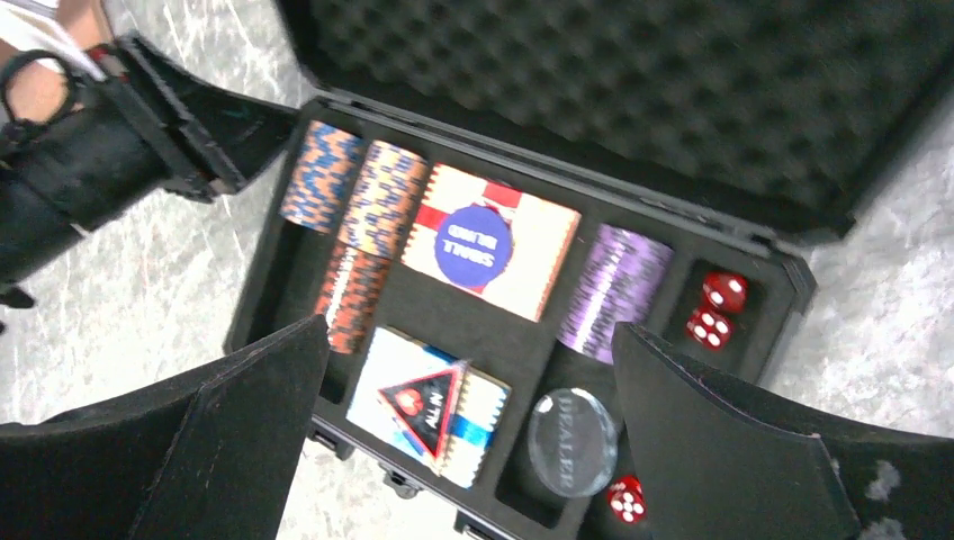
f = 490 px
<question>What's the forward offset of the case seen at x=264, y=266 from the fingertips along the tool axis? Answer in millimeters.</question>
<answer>143 millimeters.</answer>
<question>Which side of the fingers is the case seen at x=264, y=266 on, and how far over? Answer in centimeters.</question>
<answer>15.3 centimeters left.</answer>
